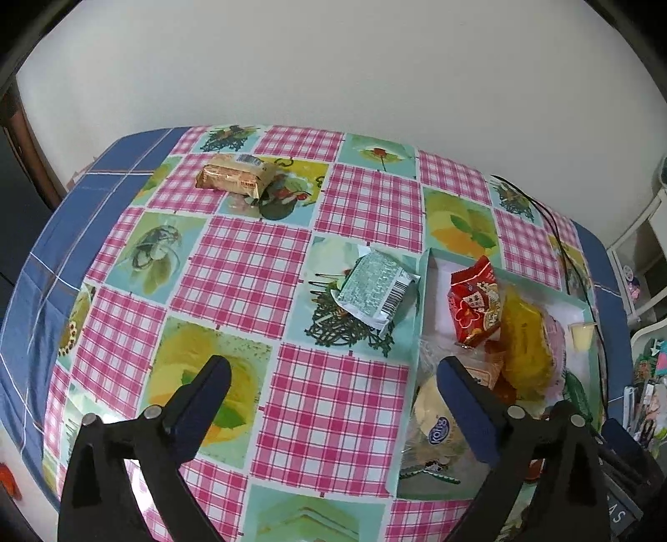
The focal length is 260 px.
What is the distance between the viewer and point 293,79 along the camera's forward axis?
30.3 centimetres

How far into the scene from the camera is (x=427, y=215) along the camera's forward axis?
293mm

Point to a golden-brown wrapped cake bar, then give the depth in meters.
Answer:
(236,179), 0.260 meters

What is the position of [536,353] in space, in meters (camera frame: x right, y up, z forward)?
(0.172, -0.057, 0.160)

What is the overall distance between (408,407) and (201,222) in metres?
0.287

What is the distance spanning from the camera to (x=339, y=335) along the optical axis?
0.735 ft

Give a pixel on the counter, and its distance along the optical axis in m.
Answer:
[259,267], 0.249 m

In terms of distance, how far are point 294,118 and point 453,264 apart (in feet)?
1.111

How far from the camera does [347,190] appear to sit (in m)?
0.300

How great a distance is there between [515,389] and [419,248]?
178 millimetres

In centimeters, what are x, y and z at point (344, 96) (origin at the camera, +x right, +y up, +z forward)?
(1.9, 29.2, 31.8)

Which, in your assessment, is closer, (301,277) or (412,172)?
(301,277)

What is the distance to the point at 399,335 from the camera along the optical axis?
0.227 m

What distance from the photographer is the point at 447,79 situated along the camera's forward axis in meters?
0.256

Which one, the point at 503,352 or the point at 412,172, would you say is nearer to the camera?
the point at 503,352

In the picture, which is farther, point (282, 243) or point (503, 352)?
point (282, 243)

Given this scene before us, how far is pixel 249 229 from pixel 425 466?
0.285 meters

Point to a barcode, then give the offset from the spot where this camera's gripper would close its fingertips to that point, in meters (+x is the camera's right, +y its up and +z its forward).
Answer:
(395, 296), offset (0.054, 0.026, 0.085)

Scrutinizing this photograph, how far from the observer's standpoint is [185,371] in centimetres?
19.4

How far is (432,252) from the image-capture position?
9.64 inches
